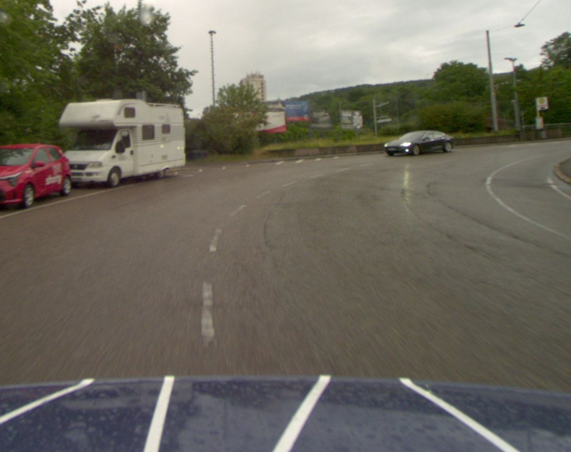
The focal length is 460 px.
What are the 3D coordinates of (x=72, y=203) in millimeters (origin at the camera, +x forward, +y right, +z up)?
(11245, -5593, 481)

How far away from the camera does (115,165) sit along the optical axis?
14098 millimetres

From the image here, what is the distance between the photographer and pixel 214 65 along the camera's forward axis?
4304 centimetres

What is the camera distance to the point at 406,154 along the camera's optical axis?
3044 cm

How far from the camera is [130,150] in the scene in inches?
586

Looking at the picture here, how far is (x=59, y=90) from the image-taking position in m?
20.3

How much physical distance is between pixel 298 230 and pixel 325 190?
24.5ft

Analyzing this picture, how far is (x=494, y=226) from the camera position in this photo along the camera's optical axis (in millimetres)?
11058

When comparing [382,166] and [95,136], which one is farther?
[382,166]

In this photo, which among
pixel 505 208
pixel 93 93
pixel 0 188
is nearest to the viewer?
pixel 0 188

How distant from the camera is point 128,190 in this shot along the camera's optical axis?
14442mm

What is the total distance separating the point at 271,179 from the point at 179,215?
1079 cm

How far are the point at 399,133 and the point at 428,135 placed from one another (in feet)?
15.1

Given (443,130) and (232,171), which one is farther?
(443,130)

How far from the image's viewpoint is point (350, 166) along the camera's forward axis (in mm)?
27951

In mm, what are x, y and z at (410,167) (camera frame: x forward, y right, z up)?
(26190, 6094, 3140)

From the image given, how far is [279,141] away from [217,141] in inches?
683

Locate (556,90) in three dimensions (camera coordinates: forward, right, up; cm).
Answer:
(6279, 3110, 1663)

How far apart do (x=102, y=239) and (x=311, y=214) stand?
18.5ft

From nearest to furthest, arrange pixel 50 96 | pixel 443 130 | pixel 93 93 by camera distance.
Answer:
pixel 50 96 < pixel 93 93 < pixel 443 130

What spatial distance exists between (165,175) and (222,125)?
14741 mm

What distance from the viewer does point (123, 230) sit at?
837 centimetres

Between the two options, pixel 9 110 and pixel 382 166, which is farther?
pixel 382 166
